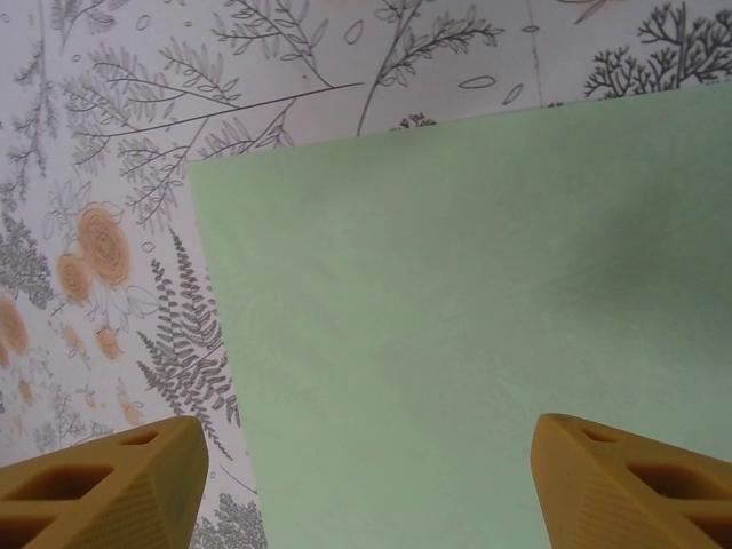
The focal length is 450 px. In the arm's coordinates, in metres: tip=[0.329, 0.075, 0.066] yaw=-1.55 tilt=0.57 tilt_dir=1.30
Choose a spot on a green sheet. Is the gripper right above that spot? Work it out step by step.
Green sheet: at (428, 288)
Spot straight below the gripper: (461, 341)
Gap right in the image ≈ -0.012 m
Gap up in the image ≈ 0.015 m
Image right, in the arm's axes = (cos(yaw), sin(yaw)) = (cos(-1.55), sin(-1.55)) = (0.021, -1.000)
Image up, in the arm's axes = (-sin(yaw), cos(yaw)) = (1.000, 0.021)
Move = gap right × image right + gap up × image up = -0.012 × (0.021, -1.000) + 0.015 × (1.000, 0.021) = (0.015, 0.012) m
New position = tip + move = (0.329, 0.075) + (0.015, 0.012) = (0.344, 0.087) m
Length of the move = √(0.015² + 0.012²) = 0.019 m
Lined up (within 0.02 m)? 0.019 < 0.02, so yes
